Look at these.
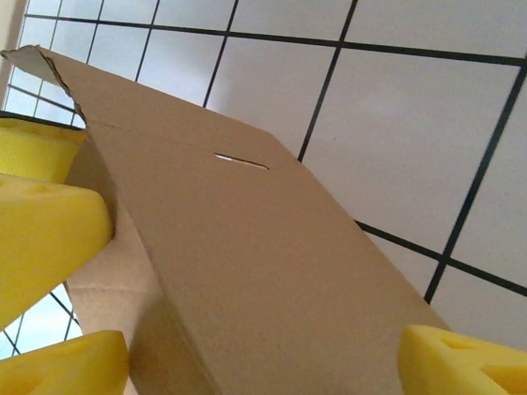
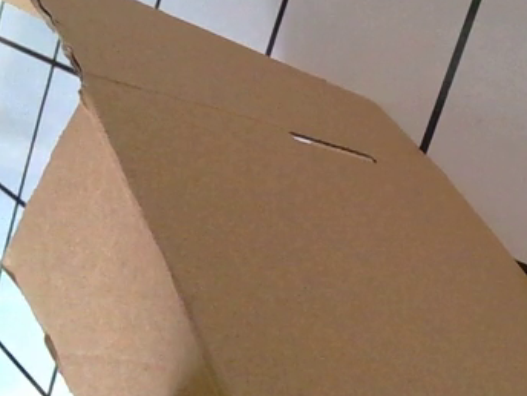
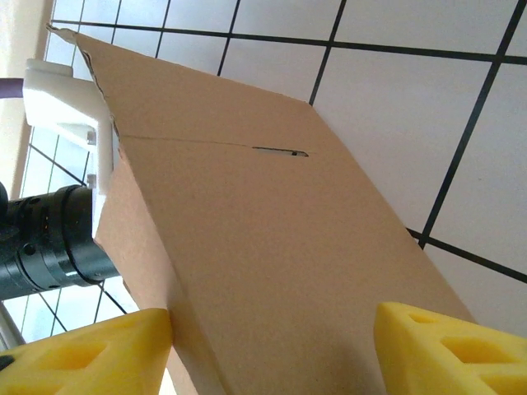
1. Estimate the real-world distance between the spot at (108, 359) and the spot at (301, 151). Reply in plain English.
The real-world distance between the spot at (108, 359) and the spot at (301, 151) is approximately 13.1 cm.
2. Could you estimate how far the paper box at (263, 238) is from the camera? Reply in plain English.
From the look of it, the paper box at (263, 238) is 11.1 cm from the camera.
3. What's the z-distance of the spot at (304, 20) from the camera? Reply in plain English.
The image puts the spot at (304, 20) at a depth of 23.3 cm.
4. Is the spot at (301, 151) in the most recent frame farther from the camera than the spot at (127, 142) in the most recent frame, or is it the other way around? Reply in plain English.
When the spot at (301, 151) in the most recent frame and the spot at (127, 142) in the most recent frame are compared by camera distance, the farther is the spot at (301, 151) in the most recent frame.
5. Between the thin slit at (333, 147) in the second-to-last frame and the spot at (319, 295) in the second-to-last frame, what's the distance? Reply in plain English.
Measured in 3D, the distance from the thin slit at (333, 147) in the second-to-last frame to the spot at (319, 295) in the second-to-last frame is 7.3 cm.
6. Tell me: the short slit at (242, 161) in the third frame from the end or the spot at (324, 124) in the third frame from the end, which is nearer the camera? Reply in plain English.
In the depth comparison of the short slit at (242, 161) in the third frame from the end and the spot at (324, 124) in the third frame from the end, the closer one is the short slit at (242, 161) in the third frame from the end.
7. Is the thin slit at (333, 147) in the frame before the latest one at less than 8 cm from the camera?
No.
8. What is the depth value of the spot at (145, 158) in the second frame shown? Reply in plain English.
The camera is separated from the spot at (145, 158) in the second frame shown by 11.5 cm.
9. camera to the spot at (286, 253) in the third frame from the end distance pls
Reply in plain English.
From where the picture was taken, the spot at (286, 253) in the third frame from the end is about 13.2 cm away.
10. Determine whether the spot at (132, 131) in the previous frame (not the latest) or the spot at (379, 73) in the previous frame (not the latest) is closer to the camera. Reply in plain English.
Between the spot at (379, 73) in the previous frame (not the latest) and the spot at (132, 131) in the previous frame (not the latest), the nearer to the camera turns out to be the spot at (132, 131) in the previous frame (not the latest).
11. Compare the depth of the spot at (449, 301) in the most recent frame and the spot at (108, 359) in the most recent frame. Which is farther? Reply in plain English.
Ranking the spot at (449, 301) in the most recent frame and the spot at (108, 359) in the most recent frame by depth, the farther comes out as the spot at (449, 301) in the most recent frame.
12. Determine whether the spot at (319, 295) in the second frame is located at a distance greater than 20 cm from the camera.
No.
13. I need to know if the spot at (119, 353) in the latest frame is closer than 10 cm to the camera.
Yes.
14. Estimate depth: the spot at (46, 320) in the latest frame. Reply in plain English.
The distance from the camera to the spot at (46, 320) in the latest frame is 47.9 cm.
